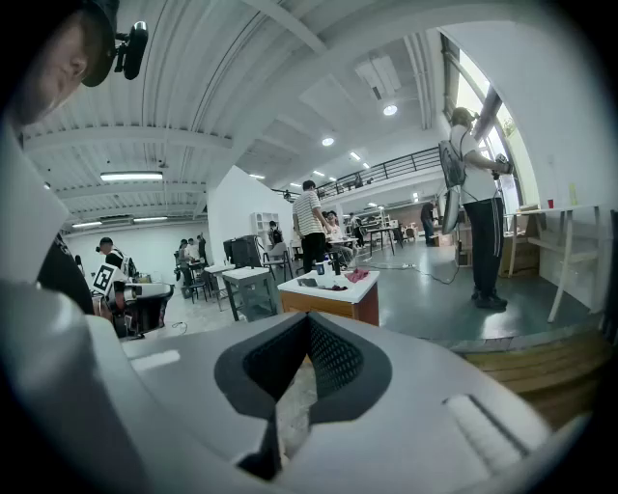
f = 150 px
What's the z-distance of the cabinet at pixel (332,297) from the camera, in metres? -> 0.727 metres
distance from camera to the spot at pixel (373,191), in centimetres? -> 598.4 centimetres
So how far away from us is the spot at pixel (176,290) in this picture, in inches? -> 145.9 inches
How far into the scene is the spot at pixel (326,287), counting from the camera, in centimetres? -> 107.2 centimetres
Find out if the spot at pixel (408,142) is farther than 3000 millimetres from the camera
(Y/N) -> Y
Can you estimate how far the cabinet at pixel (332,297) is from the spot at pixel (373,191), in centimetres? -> 639.6 centimetres
